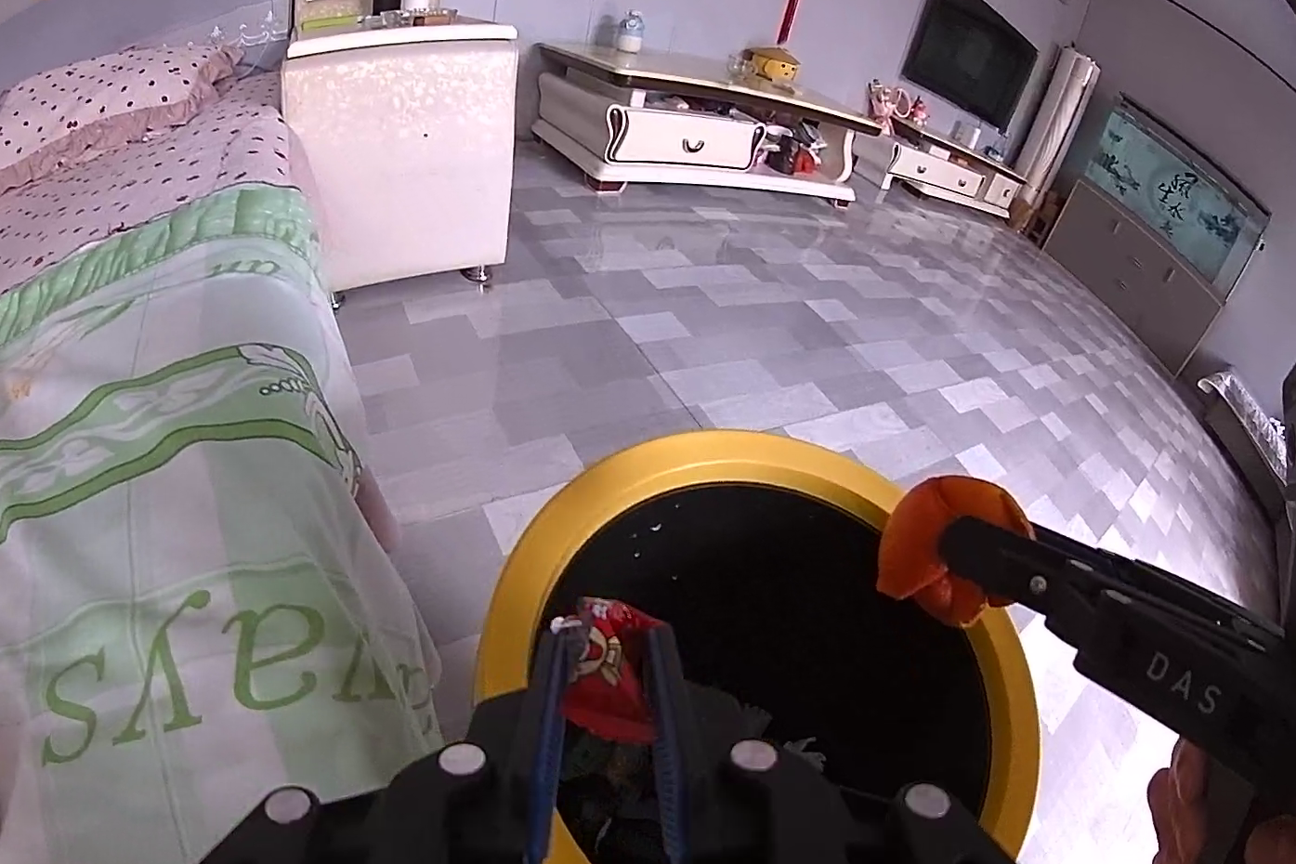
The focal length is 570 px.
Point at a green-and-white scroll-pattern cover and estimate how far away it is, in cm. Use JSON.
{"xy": [124, 566], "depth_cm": 20.8}
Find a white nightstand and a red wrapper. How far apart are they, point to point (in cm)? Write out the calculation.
White nightstand: pixel (403, 117), depth ~ 83.9 cm
Red wrapper: pixel (604, 700), depth ~ 11.5 cm
Difference in the image plane ~ 86.0 cm
Depth difference = 83.9 - 11.5 = 72.4 cm
Straight-line distance = sqrt(difference in the image plane**2 + depth difference**2) = sqrt(86.0**2 + 72.4**2) = 112.4 cm
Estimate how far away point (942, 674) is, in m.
0.274
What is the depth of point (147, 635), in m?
0.191
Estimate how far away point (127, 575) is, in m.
0.205
